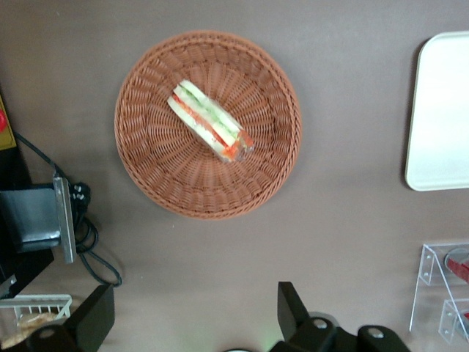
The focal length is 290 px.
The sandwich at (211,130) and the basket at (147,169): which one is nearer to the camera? Should be the sandwich.
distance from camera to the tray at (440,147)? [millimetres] The camera is 512 mm from the tray at (440,147).
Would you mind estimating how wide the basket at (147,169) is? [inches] About 11.4 in across.
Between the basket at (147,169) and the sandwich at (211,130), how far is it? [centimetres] The distance is about 15.7 cm.
